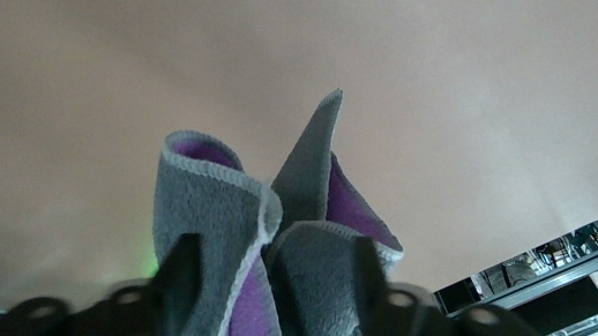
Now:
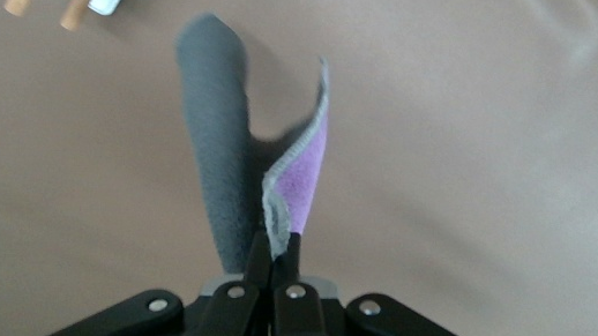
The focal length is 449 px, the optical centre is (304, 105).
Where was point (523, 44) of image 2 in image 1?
out of view
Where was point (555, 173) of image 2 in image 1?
[480, 72]
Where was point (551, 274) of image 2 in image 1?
[436, 180]
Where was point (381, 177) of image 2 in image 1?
[250, 29]
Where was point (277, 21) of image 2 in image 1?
out of view
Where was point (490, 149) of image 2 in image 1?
[410, 22]
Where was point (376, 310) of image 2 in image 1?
on the gripper
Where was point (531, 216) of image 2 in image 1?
[436, 117]
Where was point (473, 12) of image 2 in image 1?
out of view
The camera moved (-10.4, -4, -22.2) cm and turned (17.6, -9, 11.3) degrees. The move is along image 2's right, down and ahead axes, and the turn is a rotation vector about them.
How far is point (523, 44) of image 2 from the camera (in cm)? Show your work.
Same point in image 1: out of view, so can't triangulate
Depth by eye ~ 66.0 cm
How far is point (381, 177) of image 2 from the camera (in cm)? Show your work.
Same point in image 1: (250, 29)
Lens distortion: small
Corrected for the turn = (250, 29) rotated by (-17.6, 9, -11.3) degrees = (321, 172)
Shift in x = 321 - 381 = -60 px
Pixels from centre = 321 - 304 = 17 px
Depth = (focal length * move right - pixels from centre * move ahead) / shift = (449 * (-10.4) - 17 * (-22.2)) / (-60) = (-4669.6 - (-377.4)) / (-60) = -4292.2 / (-60) = 71.5 cm
